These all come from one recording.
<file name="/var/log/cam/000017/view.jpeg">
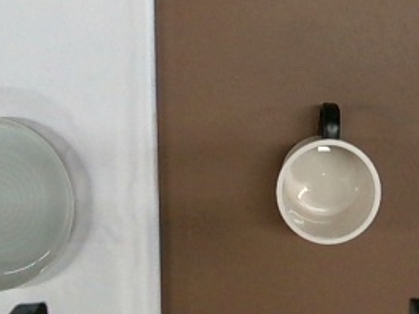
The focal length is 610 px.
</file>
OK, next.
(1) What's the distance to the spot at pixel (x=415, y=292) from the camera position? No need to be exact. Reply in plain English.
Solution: The distance between the camera and the spot at pixel (x=415, y=292) comes out to 0.64 meters.
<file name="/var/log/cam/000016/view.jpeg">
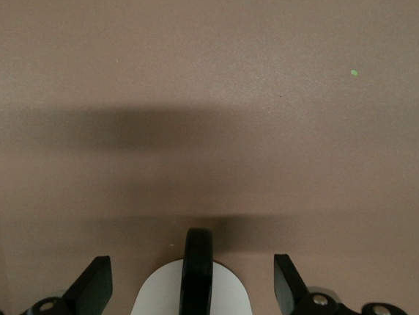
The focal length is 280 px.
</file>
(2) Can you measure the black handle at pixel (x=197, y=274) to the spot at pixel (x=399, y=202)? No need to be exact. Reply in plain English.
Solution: distance from the black handle at pixel (x=197, y=274) to the spot at pixel (x=399, y=202) is roughly 0.16 meters
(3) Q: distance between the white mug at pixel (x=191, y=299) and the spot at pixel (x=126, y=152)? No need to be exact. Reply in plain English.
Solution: The distance separating the white mug at pixel (x=191, y=299) and the spot at pixel (x=126, y=152) is roughly 0.11 meters.
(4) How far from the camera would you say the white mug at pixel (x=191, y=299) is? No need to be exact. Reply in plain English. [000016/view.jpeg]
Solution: The distance between the lens and the white mug at pixel (x=191, y=299) is 0.15 meters.
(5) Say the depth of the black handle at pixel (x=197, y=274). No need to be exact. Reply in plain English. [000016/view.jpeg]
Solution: From the lens, the black handle at pixel (x=197, y=274) is about 0.15 meters away.
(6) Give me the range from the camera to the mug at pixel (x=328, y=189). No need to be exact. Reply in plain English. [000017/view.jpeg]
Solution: Measured from the camera, the mug at pixel (x=328, y=189) is 0.63 meters away.
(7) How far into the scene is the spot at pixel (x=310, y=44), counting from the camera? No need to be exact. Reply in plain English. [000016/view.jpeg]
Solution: The camera depth at the spot at pixel (x=310, y=44) is 0.19 meters.
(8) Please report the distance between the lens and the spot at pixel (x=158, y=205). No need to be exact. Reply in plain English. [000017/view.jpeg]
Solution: The camera depth at the spot at pixel (x=158, y=205) is 0.67 meters.
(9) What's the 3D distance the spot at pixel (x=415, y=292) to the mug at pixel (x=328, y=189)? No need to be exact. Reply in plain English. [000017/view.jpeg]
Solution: Measured point to point, the spot at pixel (x=415, y=292) and the mug at pixel (x=328, y=189) are 0.14 meters apart.
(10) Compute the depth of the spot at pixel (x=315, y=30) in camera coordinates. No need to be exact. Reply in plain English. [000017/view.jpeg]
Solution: In camera coordinates, the spot at pixel (x=315, y=30) has a depth of 0.62 meters.
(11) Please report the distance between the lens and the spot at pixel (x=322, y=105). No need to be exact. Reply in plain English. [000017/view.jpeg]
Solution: The depth of the spot at pixel (x=322, y=105) is 0.63 meters.
